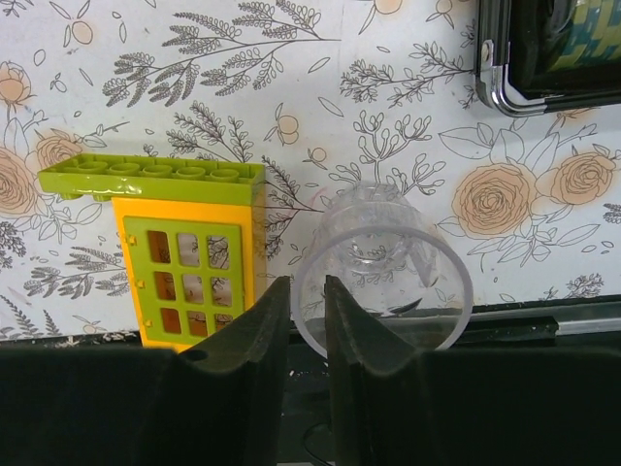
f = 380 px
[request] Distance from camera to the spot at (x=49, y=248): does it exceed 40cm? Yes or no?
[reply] no
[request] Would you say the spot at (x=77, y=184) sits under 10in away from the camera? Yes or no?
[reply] yes
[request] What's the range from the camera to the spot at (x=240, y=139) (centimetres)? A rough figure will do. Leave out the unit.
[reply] 18
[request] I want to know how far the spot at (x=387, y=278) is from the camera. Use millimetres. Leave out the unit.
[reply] 213
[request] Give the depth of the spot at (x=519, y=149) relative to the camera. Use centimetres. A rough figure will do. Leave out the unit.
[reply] 18
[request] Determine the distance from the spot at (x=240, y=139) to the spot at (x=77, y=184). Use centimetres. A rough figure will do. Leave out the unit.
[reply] 8
